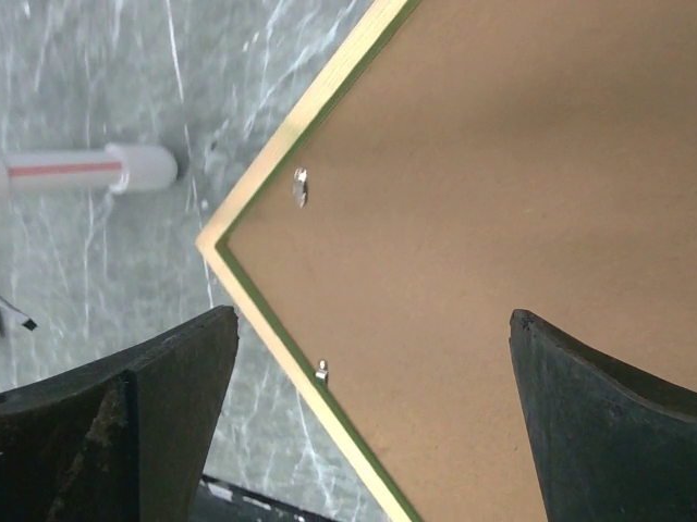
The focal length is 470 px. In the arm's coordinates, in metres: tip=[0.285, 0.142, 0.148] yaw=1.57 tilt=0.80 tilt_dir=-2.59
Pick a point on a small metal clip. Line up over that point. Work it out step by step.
Small metal clip: pixel (298, 189)
Spot straight below the gripper: (490, 250)
Offset right in the picture ≈ -0.127 m
Offset up in the picture ≈ 0.029 m
Picture right, in the arm's axes = (cos(yaw), sin(yaw)) = (cos(1.57), sin(1.57)) = (0.001, 1.000)
Picture up, in the arm's axes = (-sin(yaw), cos(yaw)) = (-1.000, 0.001)
Move = offset right * picture right + offset up * picture up = -0.127 * (0.001, 1.000) + 0.029 * (-1.000, 0.001) = (-0.029, -0.127) m
Goal = tip + move = (0.285, 0.142) + (-0.029, -0.127) = (0.256, 0.015) m
Distance to move = sqrt((-0.029)^2 + (-0.127)^2) = 0.130 m
Lined up to begin with (within 0.02 m)? 0.130 >= 0.02, so no
